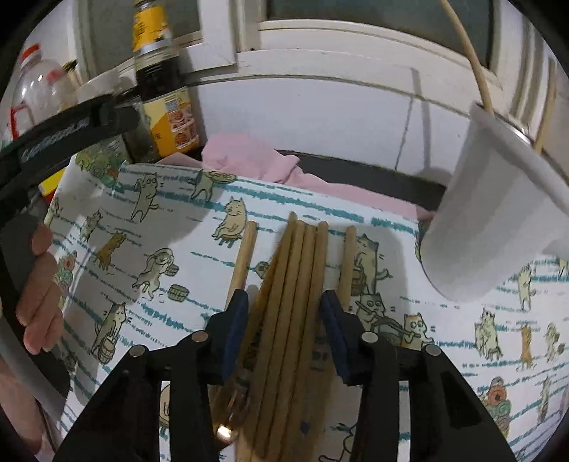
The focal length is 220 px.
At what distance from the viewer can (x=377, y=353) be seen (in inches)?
2.48

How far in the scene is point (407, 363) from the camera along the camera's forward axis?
0.060 metres

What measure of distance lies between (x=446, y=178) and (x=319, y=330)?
24.3cm

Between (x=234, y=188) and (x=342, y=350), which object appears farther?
(x=234, y=188)

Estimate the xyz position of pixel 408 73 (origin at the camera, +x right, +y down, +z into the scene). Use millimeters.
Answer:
(131, -177, 155)

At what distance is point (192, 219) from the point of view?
0.593 feet

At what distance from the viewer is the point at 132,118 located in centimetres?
10.7

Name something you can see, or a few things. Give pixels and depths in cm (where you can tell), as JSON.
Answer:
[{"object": "cat-print cloth", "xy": [142, 227], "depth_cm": 17.8}, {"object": "pink rag", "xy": [256, 160], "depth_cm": 20.9}, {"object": "white holder cup", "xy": [494, 224]}]

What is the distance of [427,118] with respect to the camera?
176 mm

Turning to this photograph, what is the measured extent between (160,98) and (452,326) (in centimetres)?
35.5

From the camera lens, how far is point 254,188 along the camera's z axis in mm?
188

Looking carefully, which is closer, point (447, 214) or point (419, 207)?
point (447, 214)

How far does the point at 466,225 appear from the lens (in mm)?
93

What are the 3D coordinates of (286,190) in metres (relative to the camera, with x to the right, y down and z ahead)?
(0.000, -0.043, 0.188)

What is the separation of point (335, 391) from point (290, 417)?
2.9 cm

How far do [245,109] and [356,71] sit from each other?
14.1cm

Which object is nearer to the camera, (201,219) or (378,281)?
(378,281)

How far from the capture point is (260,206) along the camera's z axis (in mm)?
184
